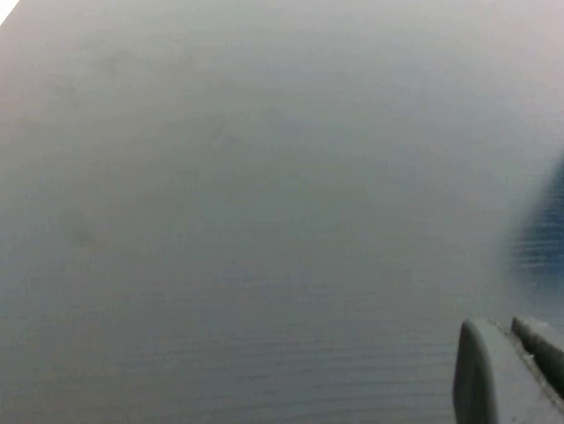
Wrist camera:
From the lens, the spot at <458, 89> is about 32.1 cm away.
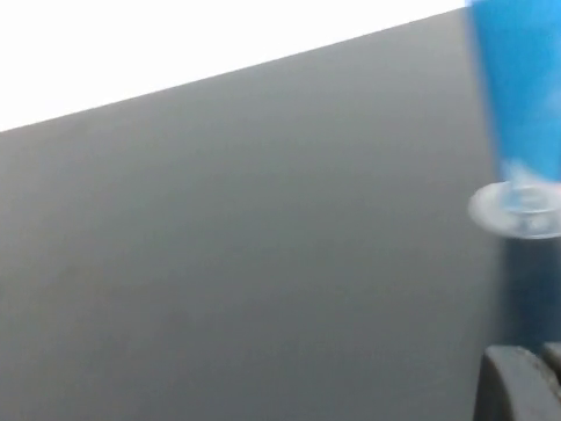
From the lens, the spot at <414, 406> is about 24.9 cm away.
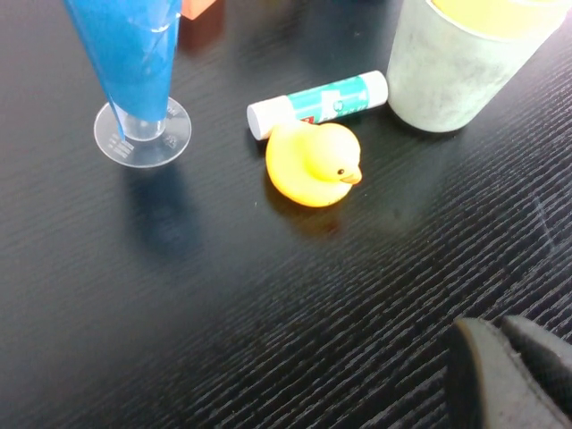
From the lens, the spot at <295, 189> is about 28.1 cm away.
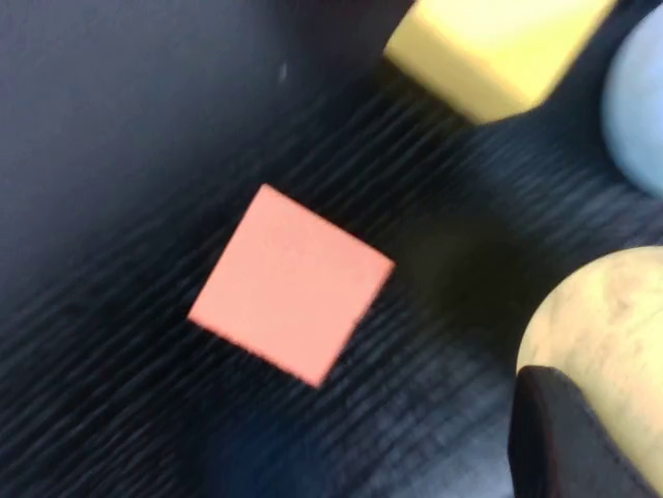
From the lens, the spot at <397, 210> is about 20.2 cm away.
